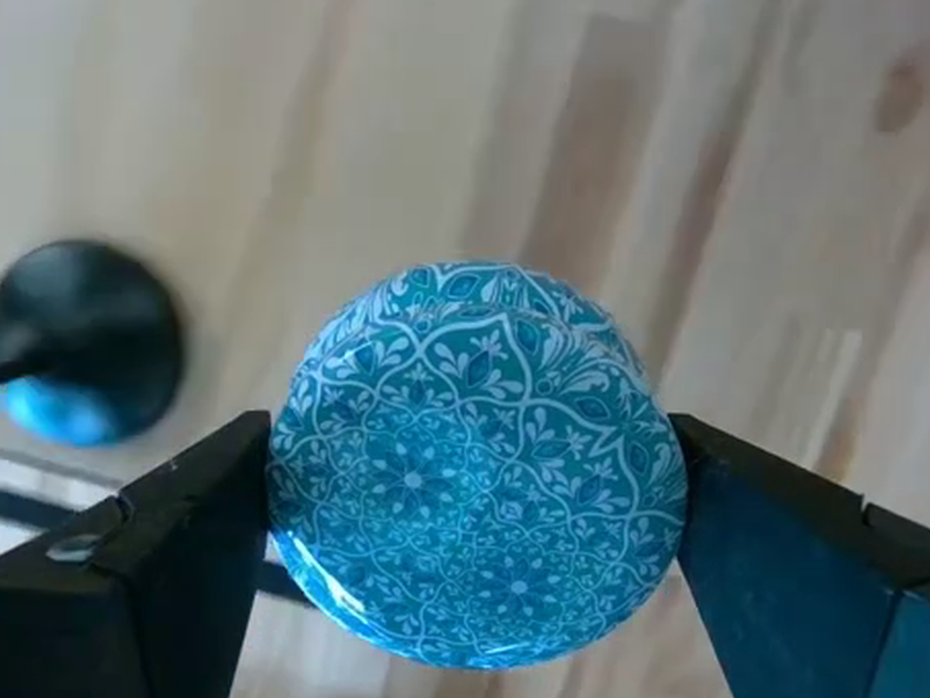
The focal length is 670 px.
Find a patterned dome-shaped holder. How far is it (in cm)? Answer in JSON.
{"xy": [477, 469], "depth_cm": 9.2}
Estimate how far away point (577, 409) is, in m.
0.088
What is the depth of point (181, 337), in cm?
22.2
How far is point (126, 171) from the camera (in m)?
0.214
